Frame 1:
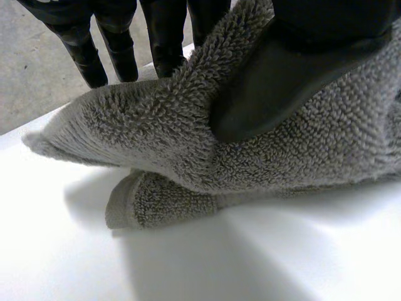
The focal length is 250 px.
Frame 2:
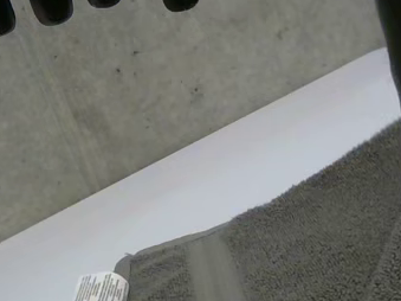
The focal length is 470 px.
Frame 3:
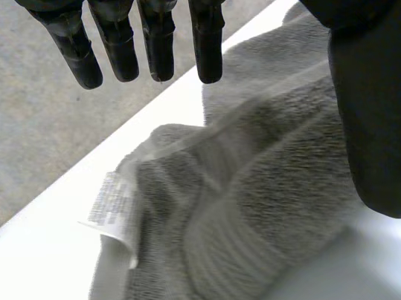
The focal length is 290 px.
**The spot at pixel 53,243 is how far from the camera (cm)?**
40.6 cm

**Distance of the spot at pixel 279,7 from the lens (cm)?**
69.7 cm

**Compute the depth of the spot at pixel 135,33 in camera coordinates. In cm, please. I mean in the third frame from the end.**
59.2 cm

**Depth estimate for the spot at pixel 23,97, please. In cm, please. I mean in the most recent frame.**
58.9 cm

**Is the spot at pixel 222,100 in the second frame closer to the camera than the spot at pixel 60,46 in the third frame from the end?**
nope

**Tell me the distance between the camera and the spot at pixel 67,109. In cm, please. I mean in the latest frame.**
62.3 cm

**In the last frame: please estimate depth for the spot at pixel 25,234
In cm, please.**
47.8 cm

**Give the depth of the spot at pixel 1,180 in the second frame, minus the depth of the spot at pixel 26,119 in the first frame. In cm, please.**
8.4 cm

